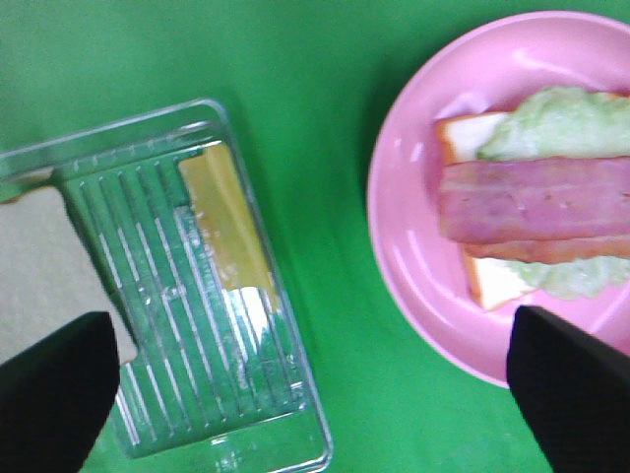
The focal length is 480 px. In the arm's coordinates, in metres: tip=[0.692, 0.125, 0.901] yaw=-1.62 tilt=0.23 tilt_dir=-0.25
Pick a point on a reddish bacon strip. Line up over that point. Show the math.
Reddish bacon strip: pixel (552, 197)
Going straight down, the gripper lands at: (294, 228)
Offset right in the image ≈ 0.137 m
Offset up in the image ≈ 0.024 m
Image right, in the arm's axes = (cos(yaw), sin(yaw)) = (cos(-1.62), sin(-1.62)) = (-0.049, -0.999)
Image up, in the arm's axes = (-sin(yaw), cos(yaw)) = (0.999, -0.049)
Move = offset right × image right + offset up × image up = 0.137 × (-0.049, -0.999) + 0.024 × (0.999, -0.049) = (0.017, -0.138) m
Goal = tip + move = (0.692, 0.125) + (0.017, -0.138) = (0.709, -0.013) m
Distance to move = √(0.017² + (-0.138)²) = 0.139 m
Lined up before the move (within 0.02 m)? 0.139 ≥ 0.02, so no
